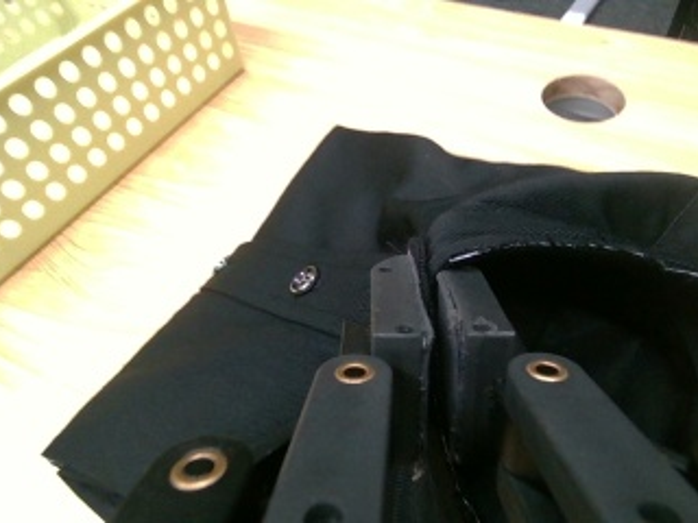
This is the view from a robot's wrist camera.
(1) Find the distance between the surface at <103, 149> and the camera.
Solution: 28.6 cm, roughly.
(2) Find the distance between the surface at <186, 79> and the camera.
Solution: 31.6 cm, roughly.
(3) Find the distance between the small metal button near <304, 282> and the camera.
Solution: 20.7 cm, roughly.
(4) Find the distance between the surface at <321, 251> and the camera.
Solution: 21.7 cm, roughly.
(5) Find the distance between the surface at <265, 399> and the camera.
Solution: 17.8 cm, roughly.
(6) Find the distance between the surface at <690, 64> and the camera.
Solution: 29.2 cm, roughly.
